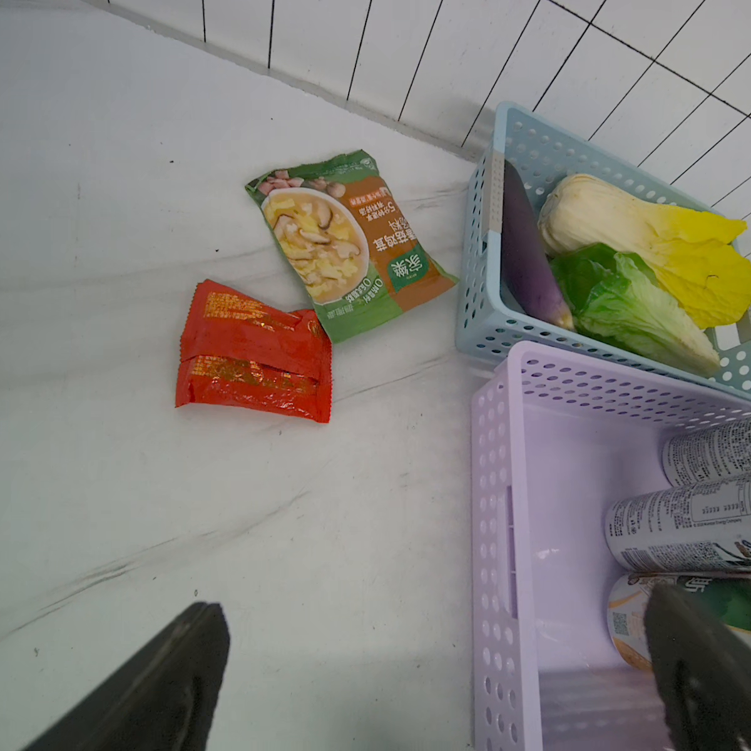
Input: Tap the purple aubergine on its side farthest from the pale yellow-leafed cabbage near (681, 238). Does it scoot left or right as the camera sees it?
A. right
B. left
Output: A.
Input: In the picture, is moving to the red foil packet near (255, 358) from the centre a move away from or towards the right edge?
A. away from
B. towards
Output: A.
Input: If this photo were flipped upside down, would the red foil packet near (255, 358) appear above the pale yellow-leafed cabbage?
A. no
B. yes
Output: B.
Input: With x increasing rightward in the image, would sorting the list [the pale yellow-leafed cabbage, the red foil packet near (255, 358)] by ascending x leave it unchanged?
A. no
B. yes
Output: A.
Input: Does the left half of the photo contain less or more of the purple aubergine than the right half?
A. more
B. less
Output: B.
